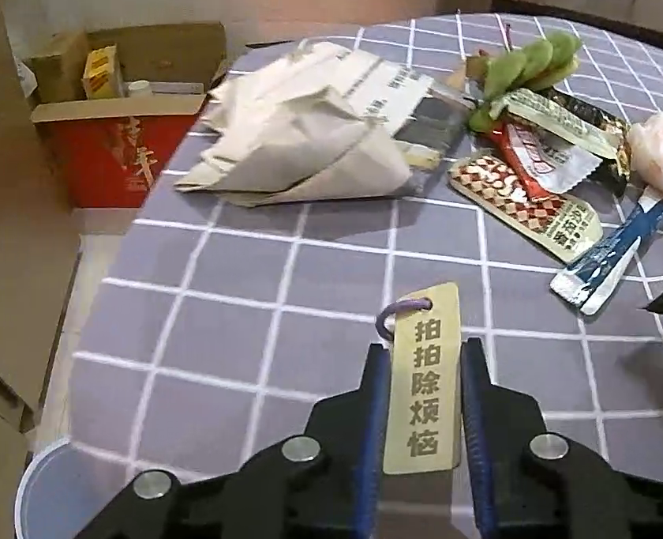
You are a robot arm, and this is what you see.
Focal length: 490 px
What's the distance to the surface at [132, 284] from the camera position (centimeters)?
18.1 cm

Tell me the depth offset from the surface at [525, 197] to the surface at [138, 120]. [centimeters]
78.9 cm

How far off is the surface at [568, 263] from whoever took this picture (centimeters)?
18.8 cm

The surface at [199, 270] is how far from the camera (centimeters)?
18.6 cm

how far is it the surface at [379, 176] to the surface at [132, 284]
[centimeters]
10.8 cm

depth of the surface at [218, 194]
[centimeters]
21.3 cm

Estimate the real-world distance between the surface at [138, 120] and the surface at [568, 263]. [centimeters]
101.9 cm

